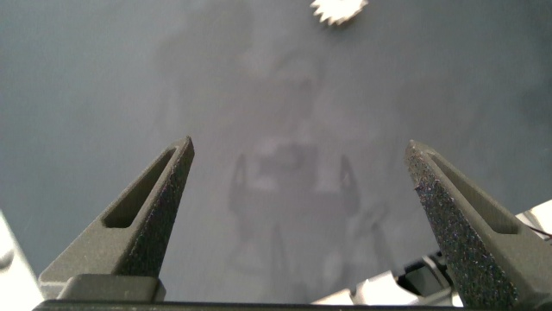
### Kindly provide the distance between the spot at pixel (488,44) and the spot at pixel (178,227).
A: 36.5 cm
B: 168.3 cm
C: 78.4 cm
A: 36.5 cm

### What's the straight distance from the spot at pixel (99,112) over to the spot at pixel (101,76)?
A: 8.2 cm
B: 12.2 cm
C: 5.5 cm
D: 3.7 cm
D: 3.7 cm

### Tell me the distance between the camera and the spot at pixel (85,249).
A: 21.5 cm
B: 12.2 cm
C: 6.9 cm
C: 6.9 cm

### distance from camera to the spot at pixel (325,34)?
A: 17.5 cm
B: 43.8 cm
C: 27.7 cm
D: 69.3 cm
C: 27.7 cm

### camera to the spot at pixel (101,76) distance pls
A: 14.8 cm
B: 102.1 cm
C: 53.7 cm
D: 28.2 cm
D: 28.2 cm

### How far does the spot at pixel (99,112) lie from the point of view of this shot?
A: 28.5 cm
B: 13.5 cm
A: 28.5 cm

### Range to the spot at pixel (40,112)?
A: 15.5 cm
B: 96.6 cm
C: 28.5 cm
D: 52.5 cm
C: 28.5 cm

### Is the spot at pixel (488,44) out past 20 cm from the camera?
A: Yes
B: No
A: Yes

